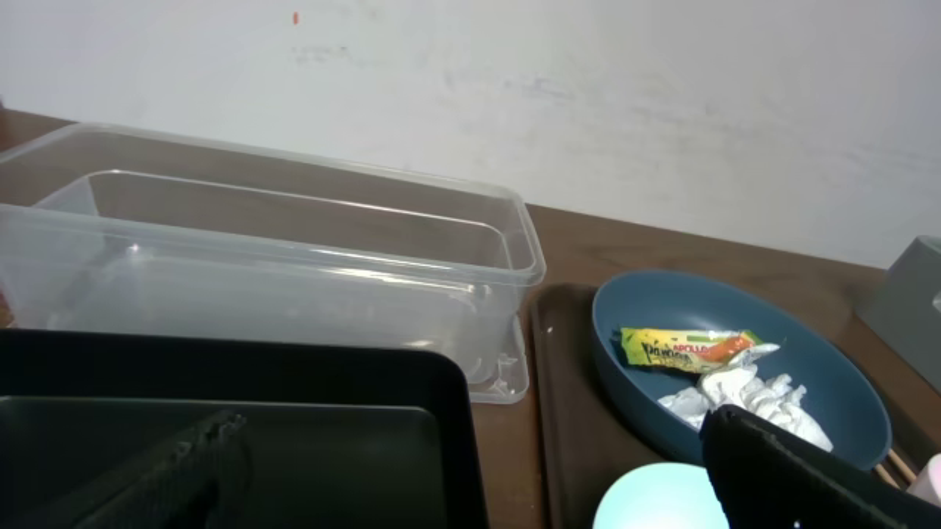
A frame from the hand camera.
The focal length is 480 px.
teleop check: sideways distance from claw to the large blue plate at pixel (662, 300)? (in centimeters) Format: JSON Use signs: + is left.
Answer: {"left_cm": -16.5}
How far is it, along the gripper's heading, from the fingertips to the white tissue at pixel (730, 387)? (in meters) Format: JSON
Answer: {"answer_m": 0.197}
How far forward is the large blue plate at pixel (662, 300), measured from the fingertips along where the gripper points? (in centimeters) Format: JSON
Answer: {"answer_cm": 29.2}
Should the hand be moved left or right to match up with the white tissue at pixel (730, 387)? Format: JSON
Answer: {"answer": "right"}
